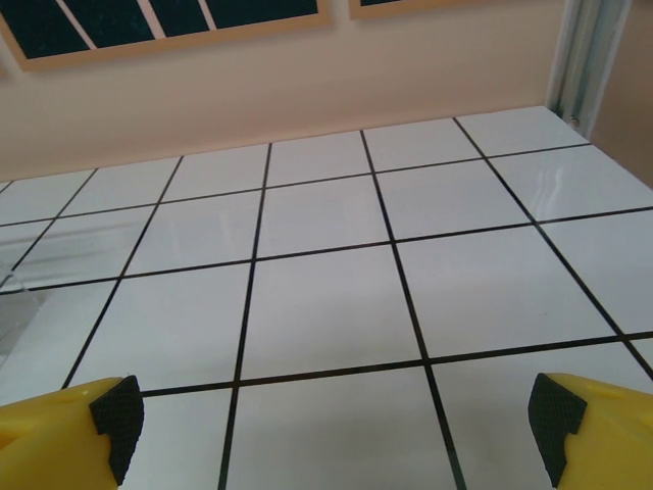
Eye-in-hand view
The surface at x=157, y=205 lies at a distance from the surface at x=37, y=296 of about 122 millimetres.
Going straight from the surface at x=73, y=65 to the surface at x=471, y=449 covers 495 millimetres.
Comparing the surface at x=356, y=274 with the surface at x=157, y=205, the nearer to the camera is the surface at x=356, y=274.
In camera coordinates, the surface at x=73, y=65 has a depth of 418 millimetres.
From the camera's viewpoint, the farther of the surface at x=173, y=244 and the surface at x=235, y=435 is the surface at x=173, y=244.
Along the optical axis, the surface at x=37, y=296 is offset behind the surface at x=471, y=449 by 118 millimetres.
